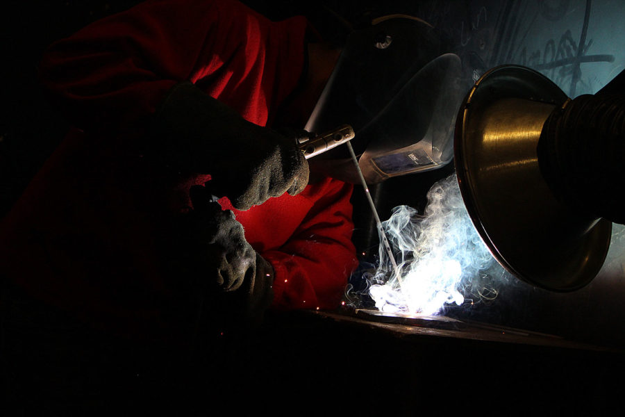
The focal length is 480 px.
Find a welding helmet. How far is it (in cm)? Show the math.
Position in the image: (390, 101)
Edges: (357, 182), (422, 21)
Span in the image = √((422 - 357)² + (182 - 21)²) = 174 px
Actual span ≈ 29.7 cm
Depth = focal length × actual span / span in the image = 480 × 29.7 / 174 = 81.9 cm
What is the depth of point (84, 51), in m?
0.691
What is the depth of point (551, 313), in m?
0.981
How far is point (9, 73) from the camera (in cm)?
109.3
